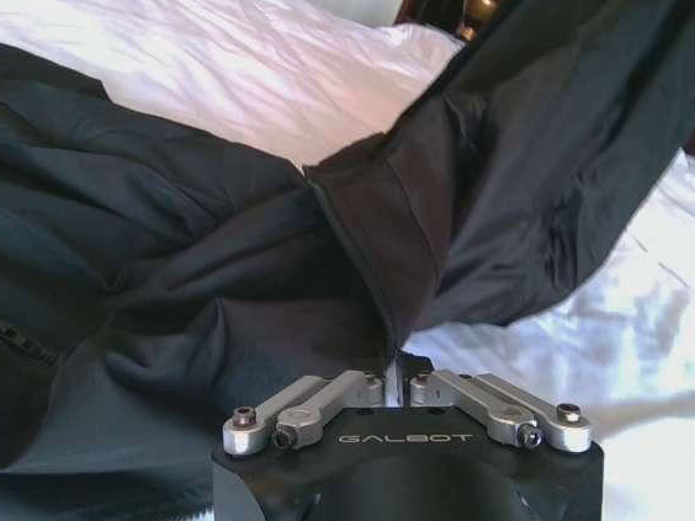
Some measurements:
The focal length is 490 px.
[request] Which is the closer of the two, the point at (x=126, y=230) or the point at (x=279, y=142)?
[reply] the point at (x=126, y=230)
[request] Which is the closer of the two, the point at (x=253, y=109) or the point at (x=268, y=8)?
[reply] the point at (x=253, y=109)
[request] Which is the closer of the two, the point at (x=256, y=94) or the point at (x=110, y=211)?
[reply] the point at (x=110, y=211)
